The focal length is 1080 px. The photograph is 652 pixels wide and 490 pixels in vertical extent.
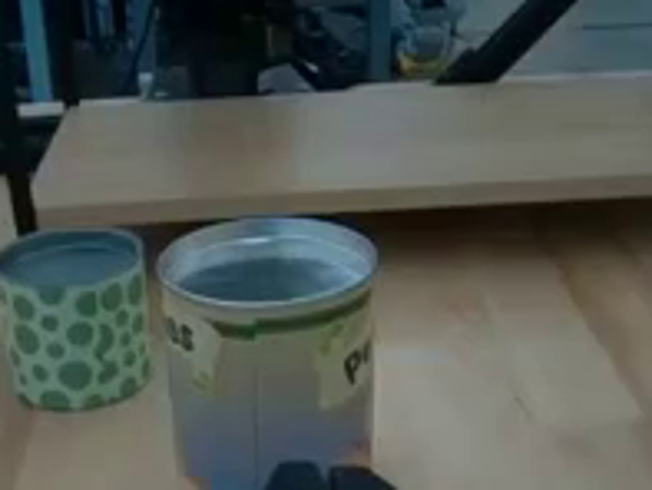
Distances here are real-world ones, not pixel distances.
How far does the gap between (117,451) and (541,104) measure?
1.276 feet

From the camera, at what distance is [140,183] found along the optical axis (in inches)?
22.42

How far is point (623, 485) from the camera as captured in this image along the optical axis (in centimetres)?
39.3

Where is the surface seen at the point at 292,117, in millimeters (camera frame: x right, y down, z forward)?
(-22, -79, 687)

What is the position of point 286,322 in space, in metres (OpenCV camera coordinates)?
(-0.011, 0.022, 0.292)

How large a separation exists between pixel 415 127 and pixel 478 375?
224 mm

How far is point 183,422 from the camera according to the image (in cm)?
32.1

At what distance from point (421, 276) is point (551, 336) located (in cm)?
8.7

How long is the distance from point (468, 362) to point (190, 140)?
0.247 m

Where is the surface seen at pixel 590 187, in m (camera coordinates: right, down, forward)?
(0.134, -0.028, 0.565)

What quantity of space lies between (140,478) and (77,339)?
0.070m

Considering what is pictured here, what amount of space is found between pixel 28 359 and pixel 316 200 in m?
0.180

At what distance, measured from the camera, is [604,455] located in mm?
411

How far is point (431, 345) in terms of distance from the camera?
49.5cm

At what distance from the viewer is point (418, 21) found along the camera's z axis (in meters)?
3.673

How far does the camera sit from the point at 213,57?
2.356 ft

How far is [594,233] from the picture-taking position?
0.622 m

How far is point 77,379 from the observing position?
0.442 meters
